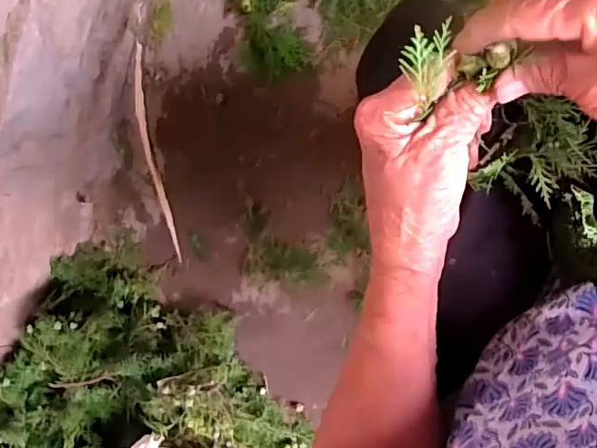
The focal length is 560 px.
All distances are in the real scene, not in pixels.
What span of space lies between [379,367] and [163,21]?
0.819 meters

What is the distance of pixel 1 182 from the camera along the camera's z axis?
2.978 ft

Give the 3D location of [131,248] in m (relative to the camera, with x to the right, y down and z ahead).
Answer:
(-0.330, 0.052, 1.059)

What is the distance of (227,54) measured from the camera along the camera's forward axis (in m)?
0.910

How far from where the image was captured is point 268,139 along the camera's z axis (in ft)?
2.963

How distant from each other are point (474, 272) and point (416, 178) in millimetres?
107

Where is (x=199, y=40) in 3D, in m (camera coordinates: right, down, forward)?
(-0.186, -0.305, 0.931)

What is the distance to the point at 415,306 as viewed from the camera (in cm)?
30.0

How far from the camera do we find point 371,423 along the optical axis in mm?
314

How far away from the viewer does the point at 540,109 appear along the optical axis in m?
0.262

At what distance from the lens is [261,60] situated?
0.873m

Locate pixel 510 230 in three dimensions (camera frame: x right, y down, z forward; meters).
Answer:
(0.138, 0.005, 0.348)

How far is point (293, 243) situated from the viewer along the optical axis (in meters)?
0.900

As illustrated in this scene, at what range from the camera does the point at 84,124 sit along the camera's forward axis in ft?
3.354
